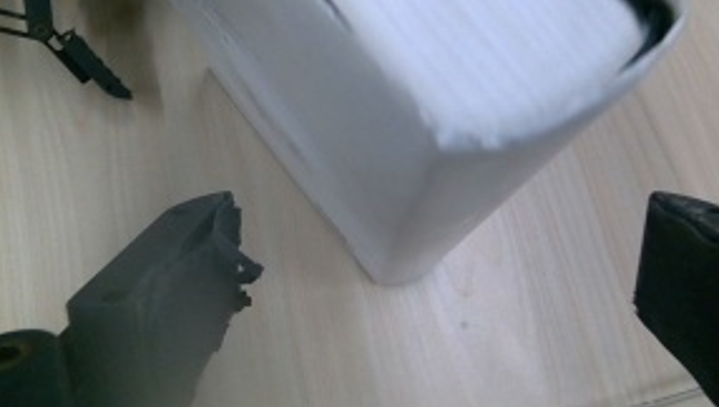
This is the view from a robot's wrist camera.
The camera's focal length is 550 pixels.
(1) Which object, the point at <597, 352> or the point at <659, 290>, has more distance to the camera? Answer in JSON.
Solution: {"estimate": "point at <597, 352>"}
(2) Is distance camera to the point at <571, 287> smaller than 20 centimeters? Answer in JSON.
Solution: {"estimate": false}
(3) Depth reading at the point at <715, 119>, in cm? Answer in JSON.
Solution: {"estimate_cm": 29.6}
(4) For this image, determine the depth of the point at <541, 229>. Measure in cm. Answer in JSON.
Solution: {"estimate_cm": 27.8}
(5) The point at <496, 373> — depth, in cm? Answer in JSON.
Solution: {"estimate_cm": 26.1}
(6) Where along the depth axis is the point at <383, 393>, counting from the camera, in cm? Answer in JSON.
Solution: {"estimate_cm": 25.8}
